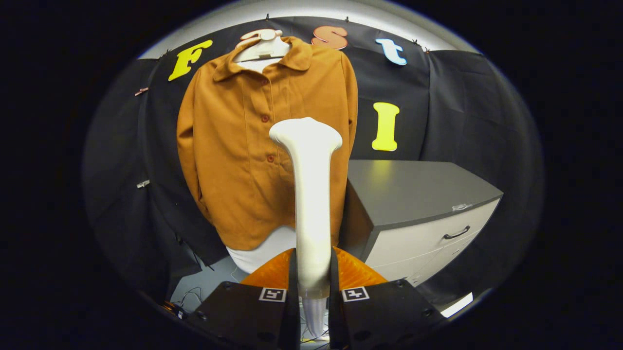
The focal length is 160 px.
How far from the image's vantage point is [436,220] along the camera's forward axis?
21.8cm

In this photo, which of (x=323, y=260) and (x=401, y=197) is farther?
(x=401, y=197)

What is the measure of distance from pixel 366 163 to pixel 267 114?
31.9cm

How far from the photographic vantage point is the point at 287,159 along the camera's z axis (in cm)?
33.7

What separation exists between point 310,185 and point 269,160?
9.35 inches

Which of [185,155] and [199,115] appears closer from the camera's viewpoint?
[199,115]

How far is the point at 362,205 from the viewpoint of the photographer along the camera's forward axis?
0.266m

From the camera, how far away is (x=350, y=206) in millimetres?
348

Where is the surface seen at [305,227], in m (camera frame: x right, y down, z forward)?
(-0.008, 0.041, 0.119)

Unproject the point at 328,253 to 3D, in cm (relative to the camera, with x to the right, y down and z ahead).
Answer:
(1.0, 6.6, 11.7)

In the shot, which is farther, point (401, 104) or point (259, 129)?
point (401, 104)

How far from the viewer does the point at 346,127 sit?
0.331 meters

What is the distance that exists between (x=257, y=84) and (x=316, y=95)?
135mm

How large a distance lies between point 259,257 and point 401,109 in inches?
42.53

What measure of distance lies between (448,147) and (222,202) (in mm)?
1223

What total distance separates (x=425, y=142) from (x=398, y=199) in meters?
0.930

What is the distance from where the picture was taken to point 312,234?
117 millimetres

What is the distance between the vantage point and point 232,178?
1.121 ft

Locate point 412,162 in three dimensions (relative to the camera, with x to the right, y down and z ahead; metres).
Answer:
(0.340, -0.076, 0.484)

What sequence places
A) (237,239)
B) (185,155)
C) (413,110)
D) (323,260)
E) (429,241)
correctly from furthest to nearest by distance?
(413,110), (237,239), (185,155), (429,241), (323,260)

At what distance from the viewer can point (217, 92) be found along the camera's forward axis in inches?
10.23

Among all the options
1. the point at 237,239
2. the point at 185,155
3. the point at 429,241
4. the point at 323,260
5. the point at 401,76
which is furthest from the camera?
the point at 401,76

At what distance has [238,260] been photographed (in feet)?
1.314
